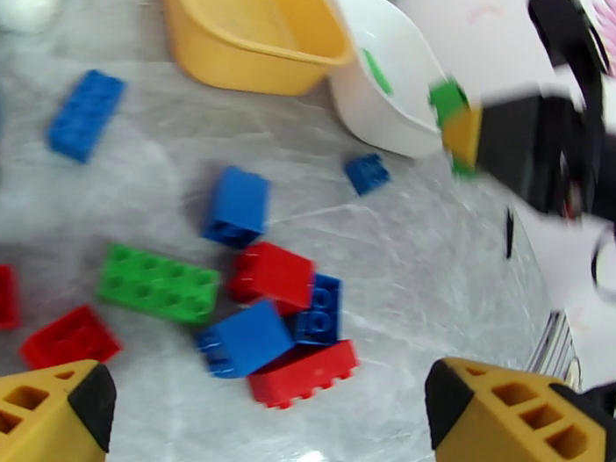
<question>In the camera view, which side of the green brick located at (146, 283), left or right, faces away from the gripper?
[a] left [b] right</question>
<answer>a</answer>
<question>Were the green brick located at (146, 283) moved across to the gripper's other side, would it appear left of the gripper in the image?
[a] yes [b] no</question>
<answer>b</answer>
